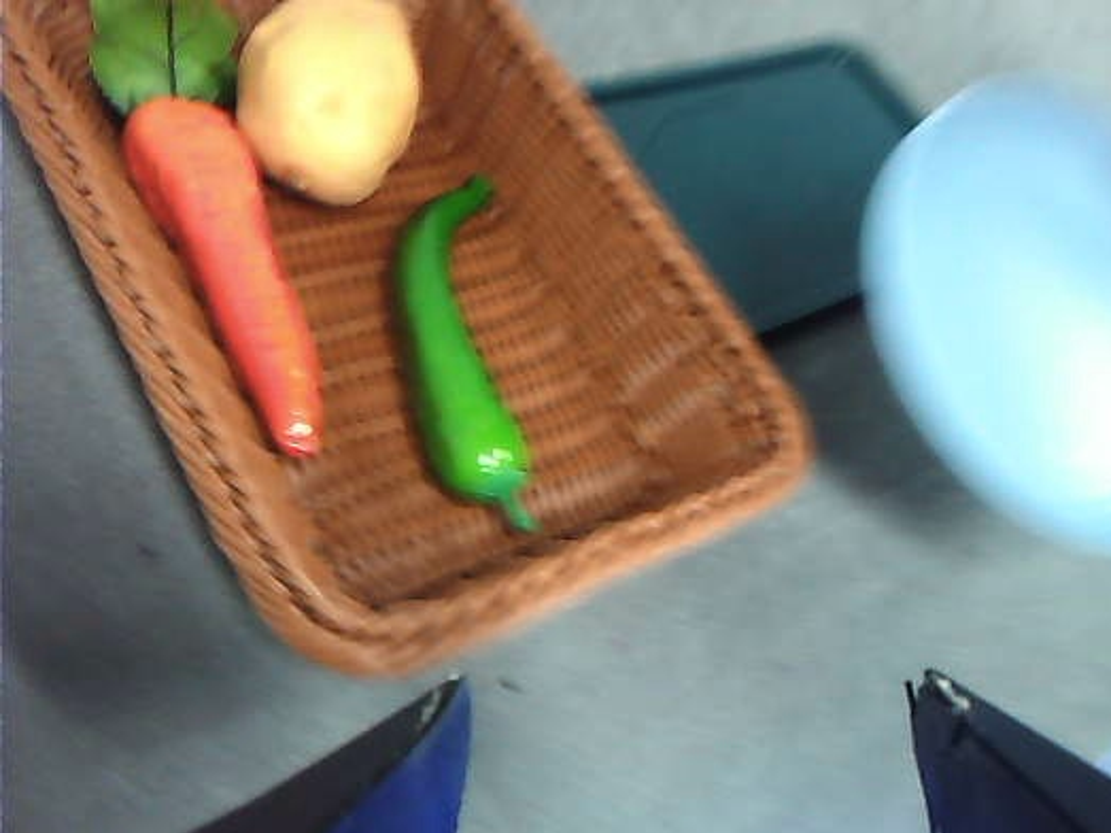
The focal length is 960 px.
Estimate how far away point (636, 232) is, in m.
0.377
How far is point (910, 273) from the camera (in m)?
0.362
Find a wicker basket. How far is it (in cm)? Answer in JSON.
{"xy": [702, 362], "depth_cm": 36.7}
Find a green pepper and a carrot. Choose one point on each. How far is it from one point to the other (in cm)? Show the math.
Green pepper: at (455, 358), depth ≈ 34.0 cm
Carrot: at (221, 213), depth ≈ 32.9 cm
Gap in the image plane ≈ 9.0 cm
Depth gap = 34.0 - 32.9 = 1.1 cm
Total distance = √(gap in the image plane² + depth gap²) = √(9.0² + 1.1²) = 9.1 cm
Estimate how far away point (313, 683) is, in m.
0.311
